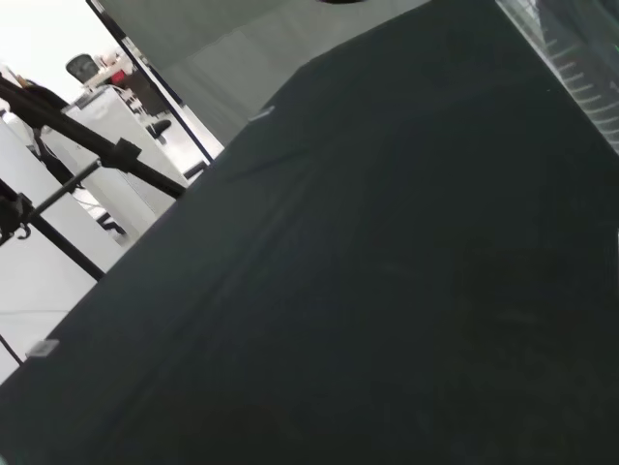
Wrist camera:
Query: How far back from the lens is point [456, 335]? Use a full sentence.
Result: Relative to the camera, point [456, 335] sits at a depth of 26.8 centimeters.
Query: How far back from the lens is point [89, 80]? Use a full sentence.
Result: Seen from the camera, point [89, 80] lies at a depth of 646.3 centimeters.
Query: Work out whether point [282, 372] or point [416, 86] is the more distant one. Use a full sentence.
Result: Comparing how far point [282, 372] and point [416, 86] are from the camera, the farther is point [416, 86].
